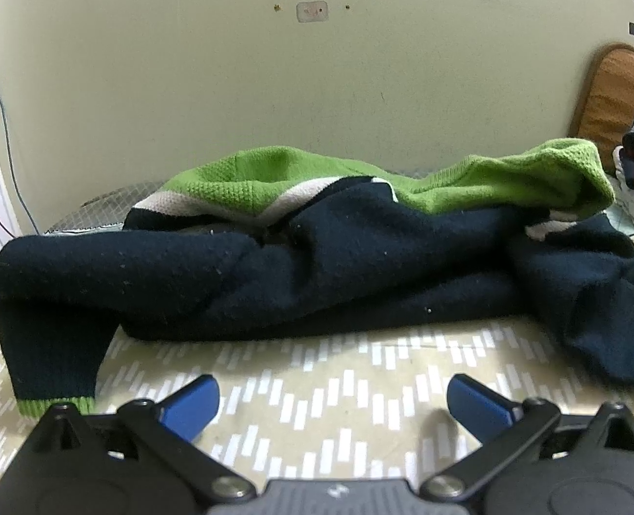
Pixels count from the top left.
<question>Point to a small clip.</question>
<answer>I don't see the small clip anywhere in the frame.</answer>
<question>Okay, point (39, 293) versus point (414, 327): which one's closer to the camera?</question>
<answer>Point (39, 293).</answer>
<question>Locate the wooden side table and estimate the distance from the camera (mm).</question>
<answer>This photo doesn't show any wooden side table.</answer>
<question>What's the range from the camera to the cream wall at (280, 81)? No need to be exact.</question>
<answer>411 millimeters.</answer>
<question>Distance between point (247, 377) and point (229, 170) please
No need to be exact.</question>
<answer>169 millimeters.</answer>
